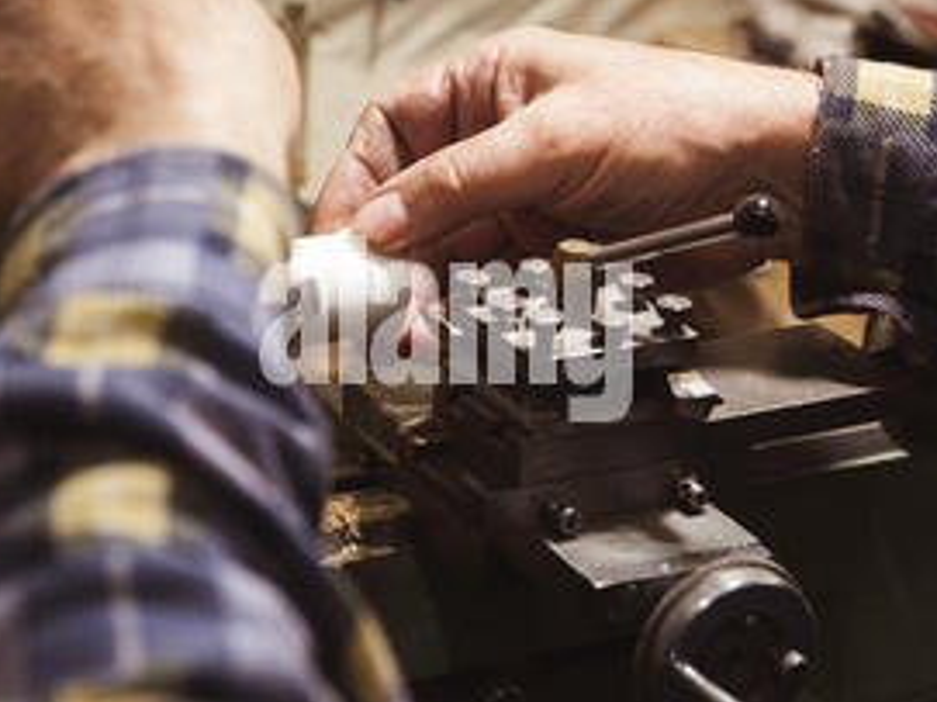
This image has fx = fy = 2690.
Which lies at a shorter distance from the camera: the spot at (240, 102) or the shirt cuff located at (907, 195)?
the spot at (240, 102)

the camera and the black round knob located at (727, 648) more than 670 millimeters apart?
yes

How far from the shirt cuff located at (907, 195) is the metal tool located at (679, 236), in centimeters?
approx. 13.8 centimeters

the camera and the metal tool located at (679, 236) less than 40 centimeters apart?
no

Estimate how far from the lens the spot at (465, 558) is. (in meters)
approx. 0.958 meters

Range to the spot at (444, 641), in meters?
approx. 0.966 meters

